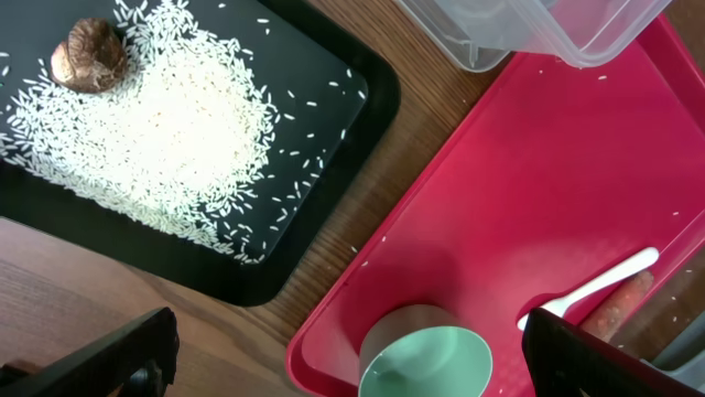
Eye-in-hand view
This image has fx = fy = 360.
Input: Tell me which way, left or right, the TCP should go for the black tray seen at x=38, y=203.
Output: left
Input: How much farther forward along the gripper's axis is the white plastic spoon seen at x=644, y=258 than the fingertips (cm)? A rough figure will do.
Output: 22 cm
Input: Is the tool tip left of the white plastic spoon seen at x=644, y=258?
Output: yes
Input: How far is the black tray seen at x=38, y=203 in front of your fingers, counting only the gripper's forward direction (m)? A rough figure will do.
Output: 0.12 m
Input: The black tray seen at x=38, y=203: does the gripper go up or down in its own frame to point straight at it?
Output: down
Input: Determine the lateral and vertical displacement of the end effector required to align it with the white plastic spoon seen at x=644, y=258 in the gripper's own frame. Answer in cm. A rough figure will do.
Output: right by 29 cm, down by 14 cm
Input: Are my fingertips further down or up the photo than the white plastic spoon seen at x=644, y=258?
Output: down
